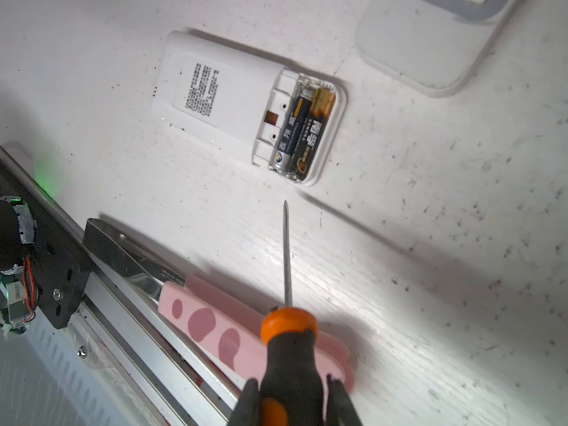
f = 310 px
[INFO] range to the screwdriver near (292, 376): 8.3 cm
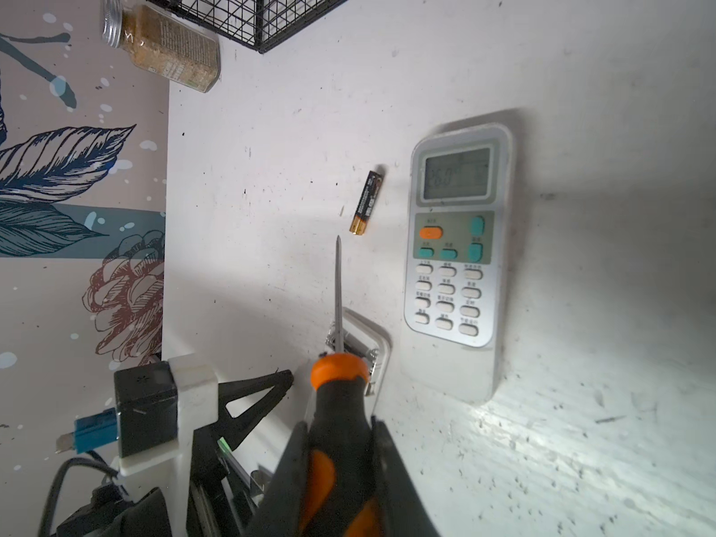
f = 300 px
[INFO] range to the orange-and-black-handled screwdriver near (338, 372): 9.7 cm
